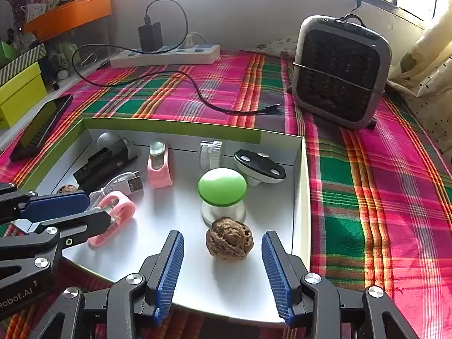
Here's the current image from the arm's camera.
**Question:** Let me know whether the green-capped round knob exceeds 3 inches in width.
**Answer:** no

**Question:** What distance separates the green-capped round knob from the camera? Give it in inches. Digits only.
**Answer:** 5.7

